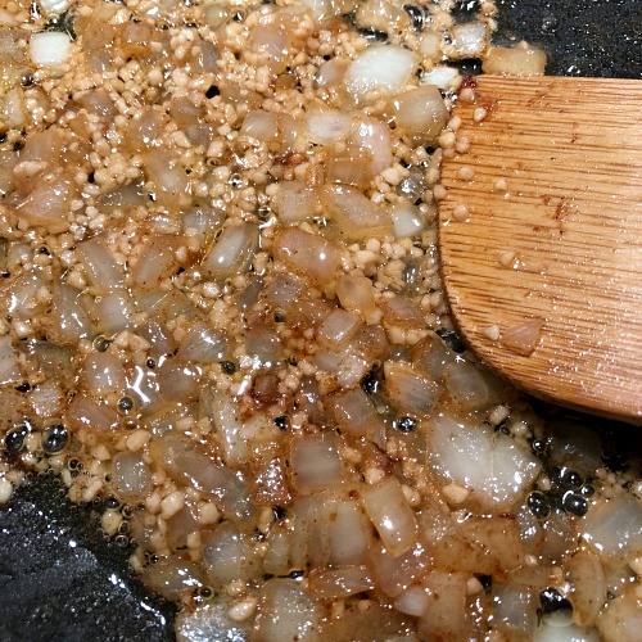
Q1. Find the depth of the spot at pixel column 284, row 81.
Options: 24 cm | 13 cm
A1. 24 cm

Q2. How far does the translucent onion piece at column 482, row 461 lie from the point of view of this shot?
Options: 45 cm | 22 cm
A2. 22 cm

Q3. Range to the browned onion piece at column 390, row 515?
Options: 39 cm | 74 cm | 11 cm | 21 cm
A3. 21 cm

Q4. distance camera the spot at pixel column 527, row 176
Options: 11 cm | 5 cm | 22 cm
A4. 22 cm

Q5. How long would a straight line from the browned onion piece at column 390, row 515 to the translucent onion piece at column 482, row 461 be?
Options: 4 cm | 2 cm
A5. 2 cm

